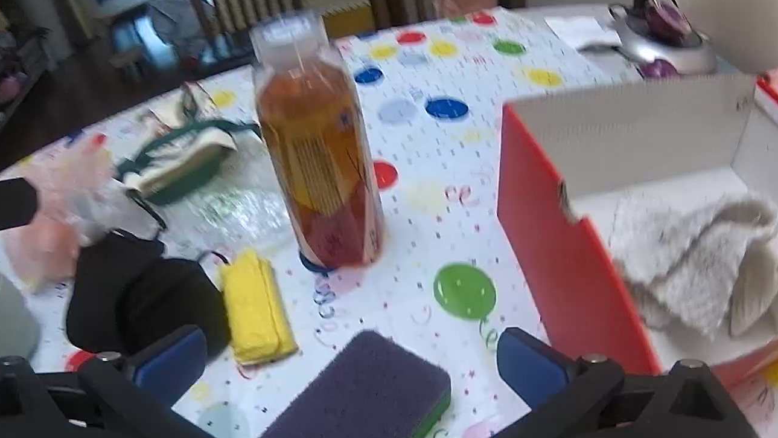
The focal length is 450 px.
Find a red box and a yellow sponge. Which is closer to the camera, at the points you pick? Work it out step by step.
Red box: at (562, 225), depth ~ 22.4 cm
Yellow sponge: at (255, 309), depth ~ 29.5 cm
Compare the depths: 22.4 < 29.5
Closer: red box
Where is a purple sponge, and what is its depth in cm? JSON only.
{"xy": [357, 403], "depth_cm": 23.2}
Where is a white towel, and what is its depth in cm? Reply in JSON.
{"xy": [690, 261], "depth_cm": 21.7}
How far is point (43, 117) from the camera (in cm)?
264.1
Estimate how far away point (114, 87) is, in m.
2.635
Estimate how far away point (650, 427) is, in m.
0.061
